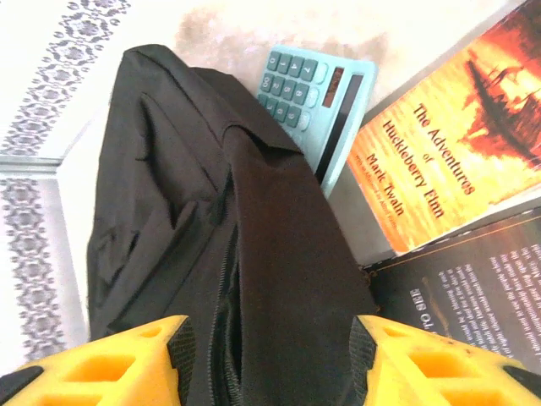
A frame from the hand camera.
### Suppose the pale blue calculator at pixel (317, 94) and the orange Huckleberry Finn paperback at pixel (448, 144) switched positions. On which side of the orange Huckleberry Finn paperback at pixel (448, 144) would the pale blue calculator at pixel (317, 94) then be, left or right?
Right.

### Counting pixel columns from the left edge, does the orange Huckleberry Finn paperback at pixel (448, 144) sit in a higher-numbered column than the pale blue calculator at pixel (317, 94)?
Yes.

